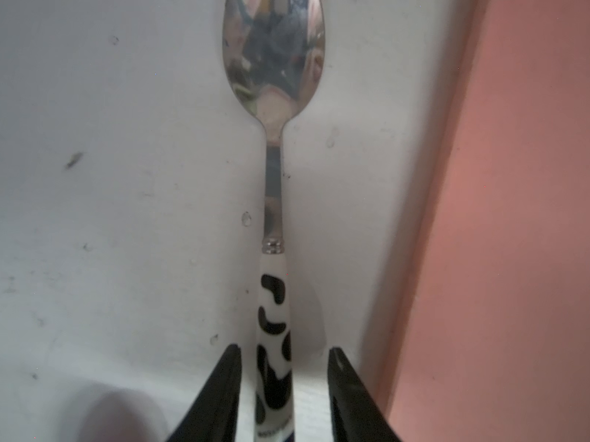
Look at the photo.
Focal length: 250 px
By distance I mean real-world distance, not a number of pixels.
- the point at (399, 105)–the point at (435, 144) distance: 2.1 cm
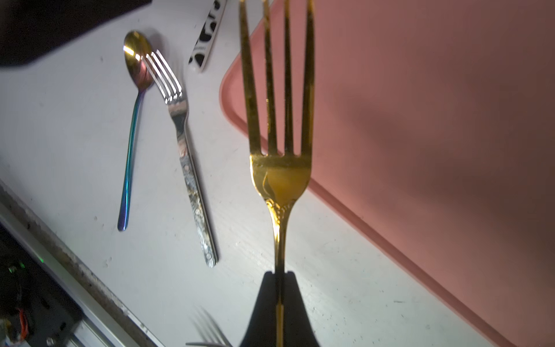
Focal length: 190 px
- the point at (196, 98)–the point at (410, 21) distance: 22.2 cm
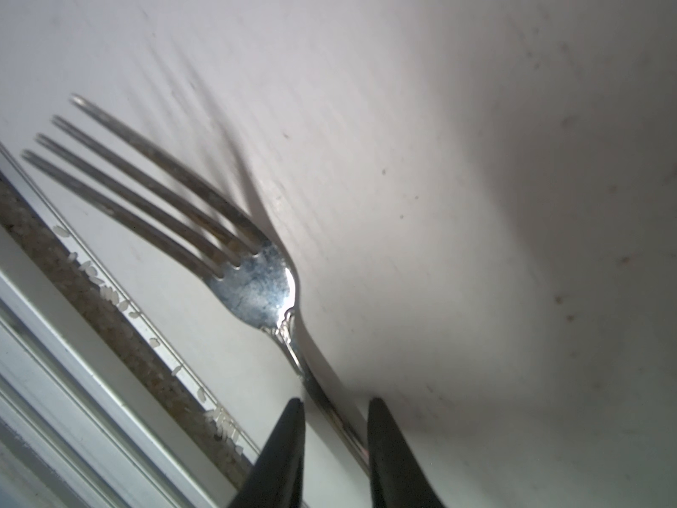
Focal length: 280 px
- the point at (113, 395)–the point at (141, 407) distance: 1.2 cm
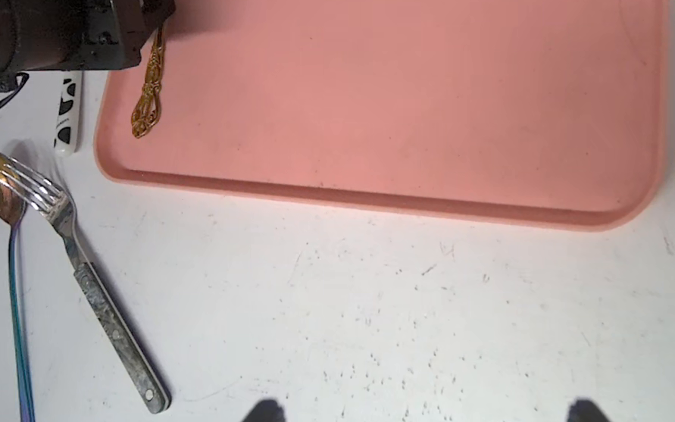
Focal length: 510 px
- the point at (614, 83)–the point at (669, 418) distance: 15.0 cm
